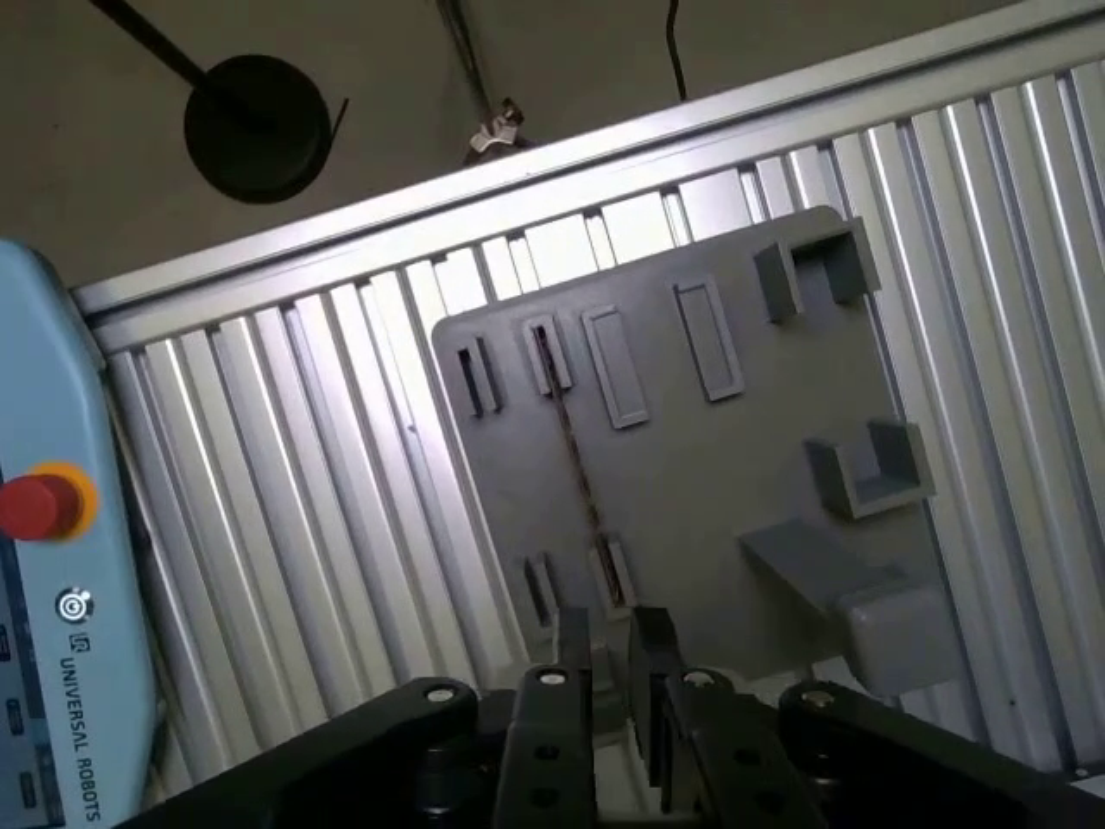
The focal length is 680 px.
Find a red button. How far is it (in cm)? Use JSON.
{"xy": [40, 505], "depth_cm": 29.2}
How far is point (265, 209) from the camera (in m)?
1.129
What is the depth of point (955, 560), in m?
0.340
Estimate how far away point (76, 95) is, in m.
1.126
